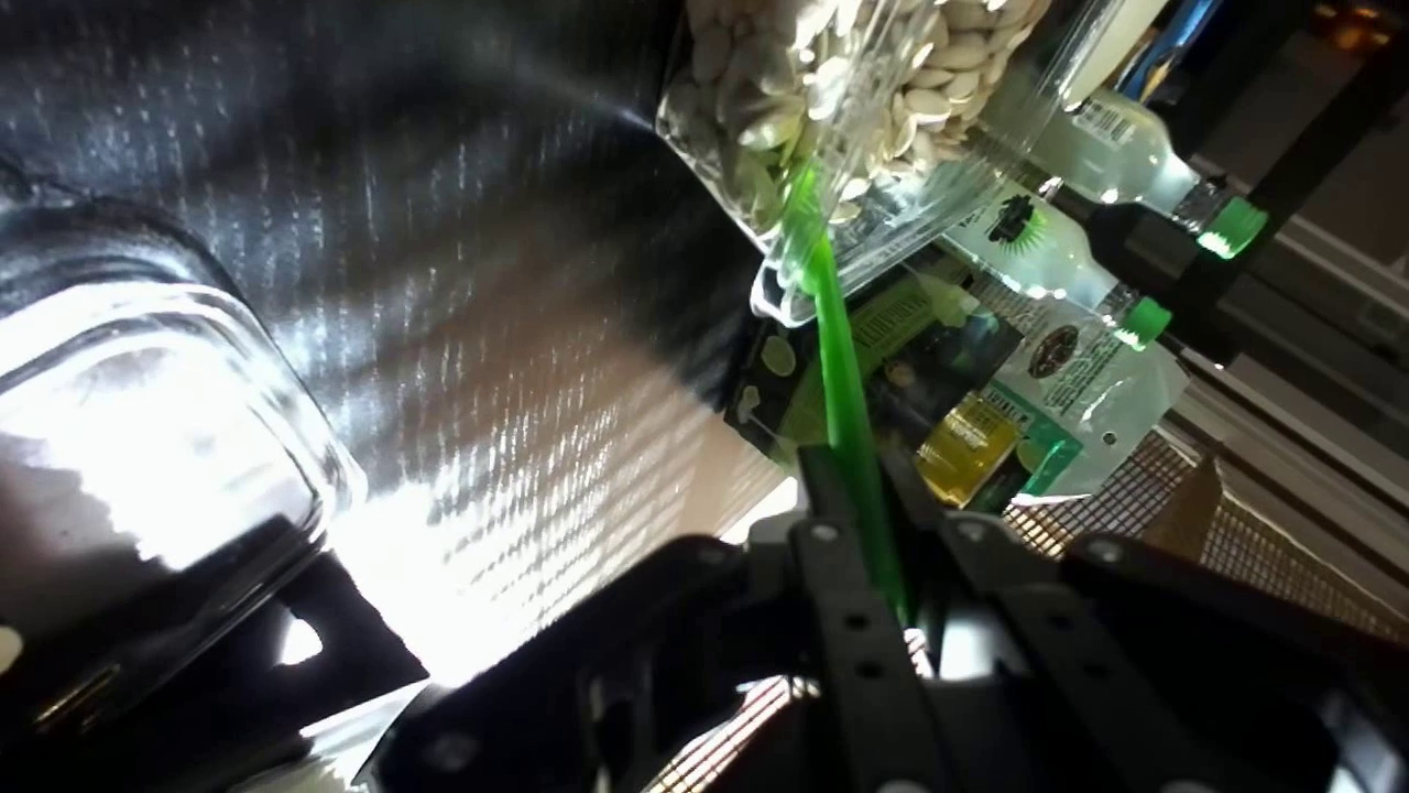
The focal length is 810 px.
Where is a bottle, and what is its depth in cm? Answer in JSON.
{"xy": [1019, 240], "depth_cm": 44.1}
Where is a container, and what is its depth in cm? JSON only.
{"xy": [183, 475], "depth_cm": 18.8}
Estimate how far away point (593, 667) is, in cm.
9.5
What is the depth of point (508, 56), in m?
0.182
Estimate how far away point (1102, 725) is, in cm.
7.8
